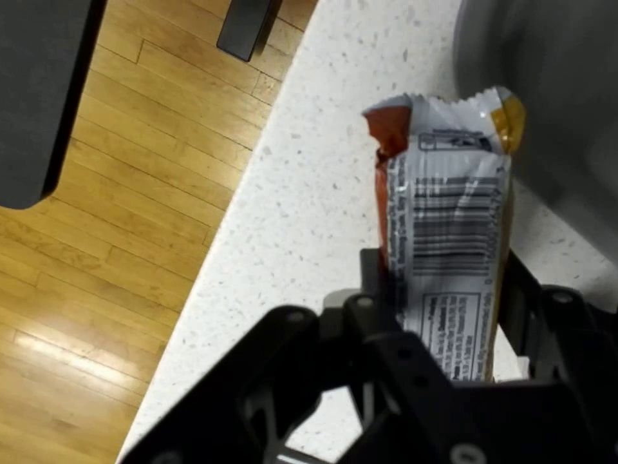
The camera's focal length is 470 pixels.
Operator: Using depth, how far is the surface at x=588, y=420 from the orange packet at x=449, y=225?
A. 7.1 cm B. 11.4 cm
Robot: A
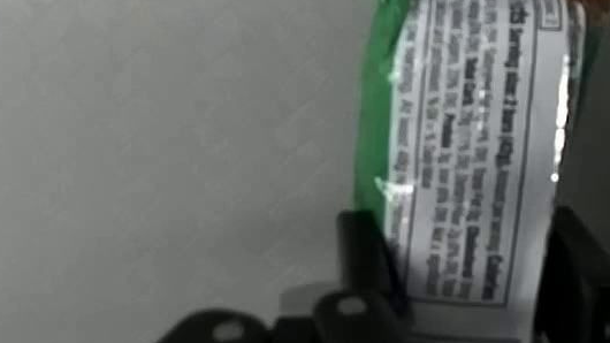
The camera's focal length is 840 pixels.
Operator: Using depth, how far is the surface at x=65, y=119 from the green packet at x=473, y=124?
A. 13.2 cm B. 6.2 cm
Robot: A
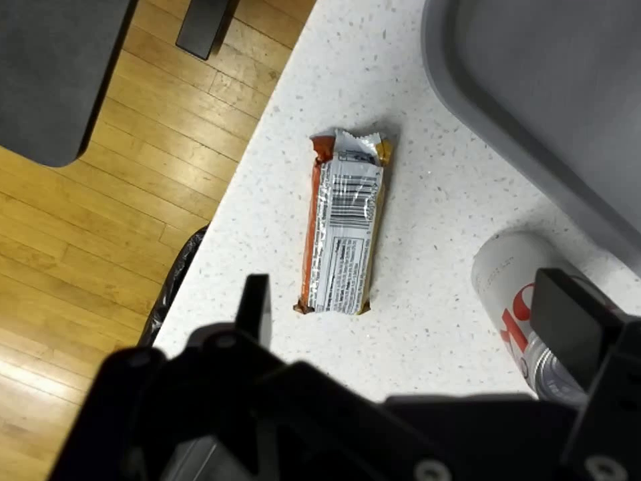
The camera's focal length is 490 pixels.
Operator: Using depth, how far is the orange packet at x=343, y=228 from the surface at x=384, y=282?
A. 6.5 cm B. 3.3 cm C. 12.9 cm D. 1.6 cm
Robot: A
